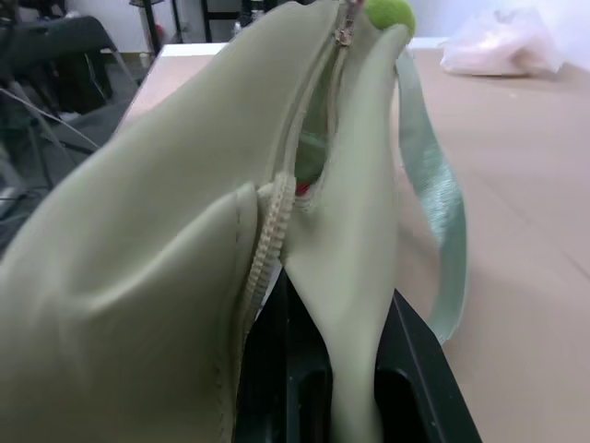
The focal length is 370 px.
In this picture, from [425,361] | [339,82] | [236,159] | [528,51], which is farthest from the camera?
[528,51]

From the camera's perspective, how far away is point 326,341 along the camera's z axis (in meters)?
0.061

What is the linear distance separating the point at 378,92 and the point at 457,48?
0.668 meters

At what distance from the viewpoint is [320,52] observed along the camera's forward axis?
0.355 feet

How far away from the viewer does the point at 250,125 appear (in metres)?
0.088

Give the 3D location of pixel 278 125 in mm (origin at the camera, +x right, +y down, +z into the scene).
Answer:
(-3, -24, 91)

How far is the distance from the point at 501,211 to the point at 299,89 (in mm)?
264

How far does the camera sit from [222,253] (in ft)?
0.217

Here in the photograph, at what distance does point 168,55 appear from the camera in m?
0.713

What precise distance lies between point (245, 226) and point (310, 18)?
0.263ft

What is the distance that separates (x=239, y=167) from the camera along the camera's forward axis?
7.9cm

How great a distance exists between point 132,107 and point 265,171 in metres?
0.493

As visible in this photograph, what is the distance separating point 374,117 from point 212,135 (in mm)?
40

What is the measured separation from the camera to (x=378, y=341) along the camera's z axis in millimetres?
62

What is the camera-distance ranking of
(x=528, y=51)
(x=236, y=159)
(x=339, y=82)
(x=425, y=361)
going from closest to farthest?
(x=425, y=361)
(x=236, y=159)
(x=339, y=82)
(x=528, y=51)

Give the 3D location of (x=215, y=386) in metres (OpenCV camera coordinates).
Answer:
(-0.015, 0.033, 0.073)

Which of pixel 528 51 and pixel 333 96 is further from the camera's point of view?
pixel 528 51

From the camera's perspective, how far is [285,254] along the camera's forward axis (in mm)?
69

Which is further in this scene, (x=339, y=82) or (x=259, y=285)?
(x=339, y=82)

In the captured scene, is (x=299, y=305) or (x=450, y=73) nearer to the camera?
(x=299, y=305)

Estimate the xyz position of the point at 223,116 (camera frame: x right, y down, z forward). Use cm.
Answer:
(-1.6, -2.5, 8.7)

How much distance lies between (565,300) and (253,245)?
9.40 inches

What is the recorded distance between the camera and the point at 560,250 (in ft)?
0.855
